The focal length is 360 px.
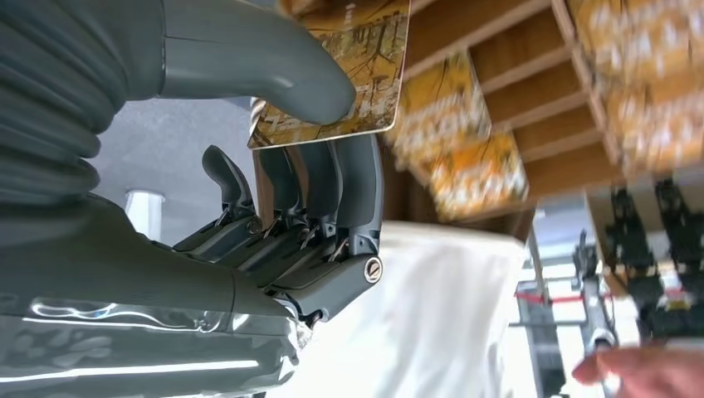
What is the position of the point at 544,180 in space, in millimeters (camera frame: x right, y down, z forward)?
(92, -11, 170)

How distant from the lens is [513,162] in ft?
0.537

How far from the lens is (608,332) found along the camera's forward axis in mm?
1674

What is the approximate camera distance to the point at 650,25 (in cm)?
10.8

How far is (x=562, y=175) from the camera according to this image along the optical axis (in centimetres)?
16.6

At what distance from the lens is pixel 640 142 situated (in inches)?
5.45

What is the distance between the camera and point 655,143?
13.6 centimetres

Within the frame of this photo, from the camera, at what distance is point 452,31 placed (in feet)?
0.446

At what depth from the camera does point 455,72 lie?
0.140 meters

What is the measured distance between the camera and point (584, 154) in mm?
163
